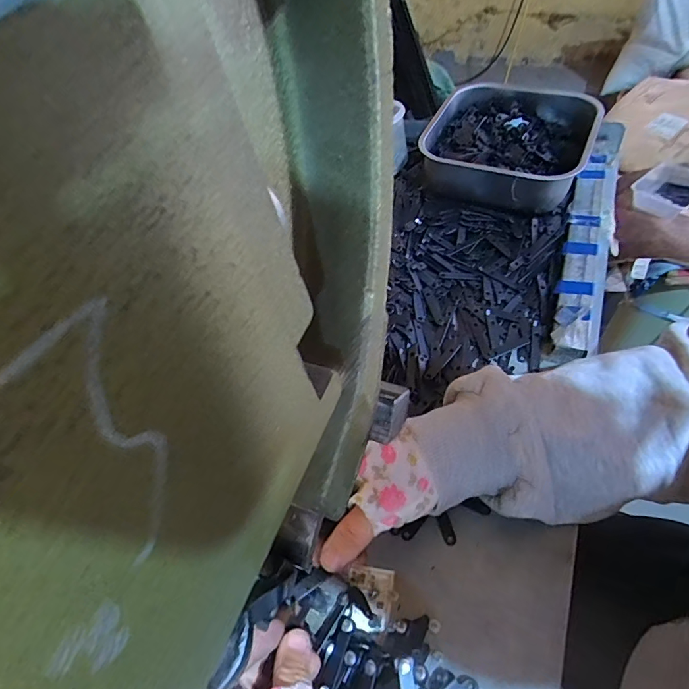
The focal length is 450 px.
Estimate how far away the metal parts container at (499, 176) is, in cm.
53.5
